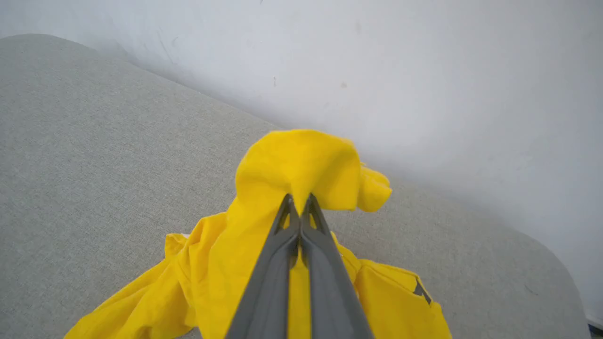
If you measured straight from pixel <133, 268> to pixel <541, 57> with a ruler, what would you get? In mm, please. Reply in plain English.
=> Around 470 millimetres.
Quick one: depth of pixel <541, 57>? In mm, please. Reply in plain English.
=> The camera is 242 millimetres from pixel <541, 57>.
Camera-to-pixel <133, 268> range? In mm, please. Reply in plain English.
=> It's about 206 millimetres away.
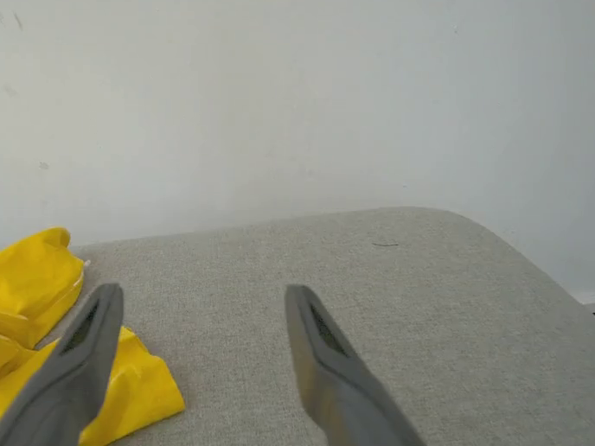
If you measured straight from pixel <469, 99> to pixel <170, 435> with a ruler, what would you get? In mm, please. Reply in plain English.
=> Around 475 millimetres.
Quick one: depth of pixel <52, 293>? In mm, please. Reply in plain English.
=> The camera is 276 millimetres from pixel <52, 293>.
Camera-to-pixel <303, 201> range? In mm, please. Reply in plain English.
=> It's about 549 millimetres away.
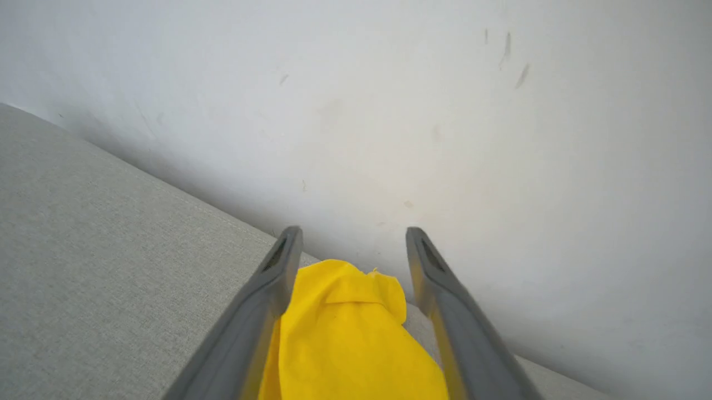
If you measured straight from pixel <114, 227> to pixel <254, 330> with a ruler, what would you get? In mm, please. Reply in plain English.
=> Around 283 millimetres.
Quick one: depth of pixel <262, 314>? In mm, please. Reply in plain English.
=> The camera is 72 millimetres from pixel <262, 314>.
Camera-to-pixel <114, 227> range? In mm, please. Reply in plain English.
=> It's about 260 millimetres away.
